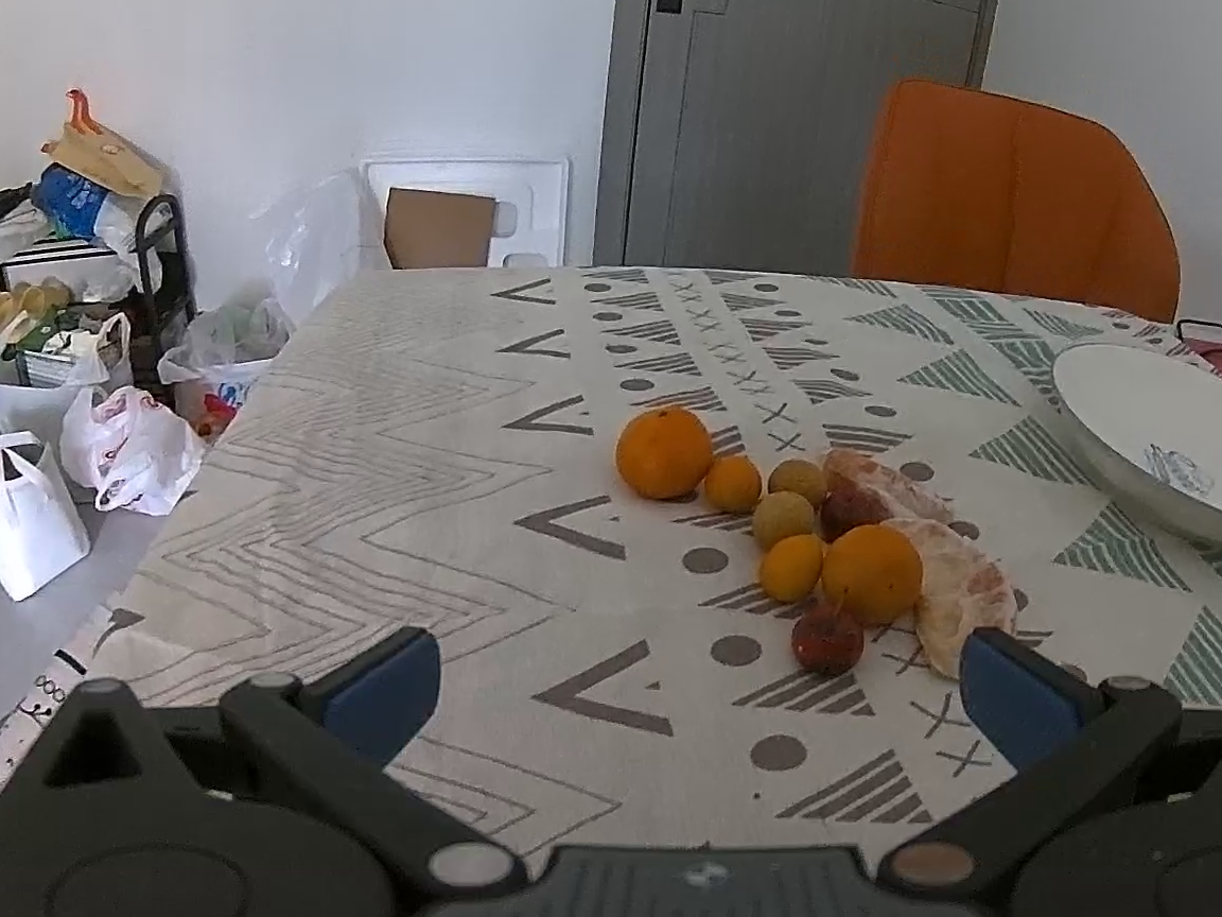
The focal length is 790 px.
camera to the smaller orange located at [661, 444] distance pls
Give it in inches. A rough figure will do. Maybe 13 inches.
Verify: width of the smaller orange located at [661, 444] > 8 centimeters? No
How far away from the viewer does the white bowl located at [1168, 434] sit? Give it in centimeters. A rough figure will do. Estimated at 46 centimeters.
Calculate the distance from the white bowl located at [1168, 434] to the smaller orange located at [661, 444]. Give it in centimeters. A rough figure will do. Estimated: 35 centimeters.
